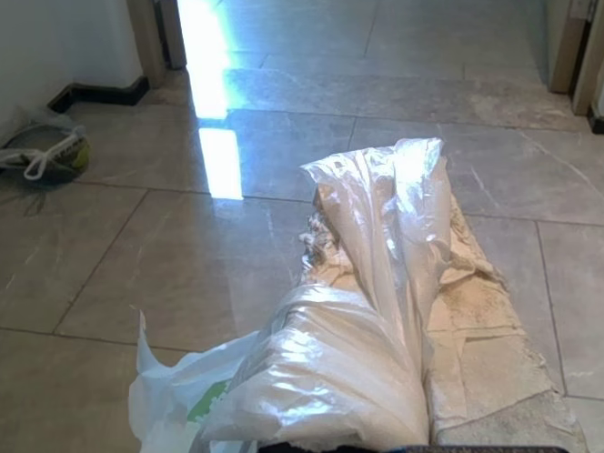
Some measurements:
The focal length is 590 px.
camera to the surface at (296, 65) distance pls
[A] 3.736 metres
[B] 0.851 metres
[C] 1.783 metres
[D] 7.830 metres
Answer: C
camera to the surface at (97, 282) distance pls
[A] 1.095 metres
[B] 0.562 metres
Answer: A
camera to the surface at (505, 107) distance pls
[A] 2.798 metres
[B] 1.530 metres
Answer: B
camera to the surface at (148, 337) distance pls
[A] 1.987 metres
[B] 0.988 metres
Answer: B
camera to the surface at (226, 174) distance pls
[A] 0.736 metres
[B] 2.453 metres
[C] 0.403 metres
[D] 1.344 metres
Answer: D
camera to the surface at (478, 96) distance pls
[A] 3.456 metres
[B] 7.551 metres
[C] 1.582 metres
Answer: C
